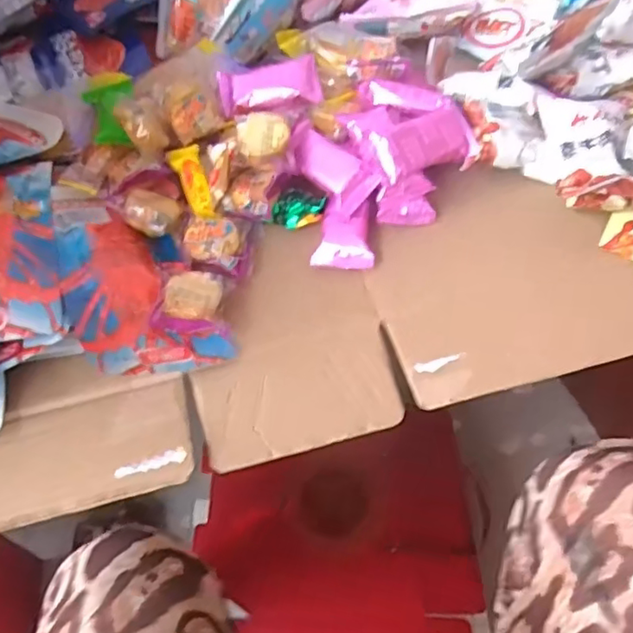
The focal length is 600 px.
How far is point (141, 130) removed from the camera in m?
0.47

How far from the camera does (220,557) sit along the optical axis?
72.4cm

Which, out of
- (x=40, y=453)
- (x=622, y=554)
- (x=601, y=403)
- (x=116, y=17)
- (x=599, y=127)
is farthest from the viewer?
(x=601, y=403)

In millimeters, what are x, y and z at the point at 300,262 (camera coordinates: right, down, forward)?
(-12, -41, 459)

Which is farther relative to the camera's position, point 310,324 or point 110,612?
point 310,324

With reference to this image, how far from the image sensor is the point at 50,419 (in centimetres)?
40.1

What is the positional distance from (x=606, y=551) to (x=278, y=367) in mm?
224

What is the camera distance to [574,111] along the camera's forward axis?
1.487 ft

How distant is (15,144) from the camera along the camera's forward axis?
48.8 cm

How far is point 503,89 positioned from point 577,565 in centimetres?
36.6

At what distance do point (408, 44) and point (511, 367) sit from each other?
34.6cm

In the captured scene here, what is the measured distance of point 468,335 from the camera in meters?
0.42

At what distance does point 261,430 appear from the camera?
16.08 inches

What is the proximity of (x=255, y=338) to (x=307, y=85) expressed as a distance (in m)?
0.23

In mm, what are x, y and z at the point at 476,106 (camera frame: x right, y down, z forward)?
(132, -172, 493)

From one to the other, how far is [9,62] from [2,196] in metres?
0.20

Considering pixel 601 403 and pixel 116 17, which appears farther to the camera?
pixel 601 403

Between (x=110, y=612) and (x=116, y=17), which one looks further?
(x=116, y=17)

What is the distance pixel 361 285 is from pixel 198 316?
0.401ft

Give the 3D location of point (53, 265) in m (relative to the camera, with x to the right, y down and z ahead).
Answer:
(-0.185, -0.035, 0.421)

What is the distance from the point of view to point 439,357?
414 mm

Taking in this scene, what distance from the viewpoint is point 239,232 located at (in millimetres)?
470

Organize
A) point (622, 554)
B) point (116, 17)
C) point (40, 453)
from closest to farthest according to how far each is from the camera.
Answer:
point (622, 554), point (40, 453), point (116, 17)
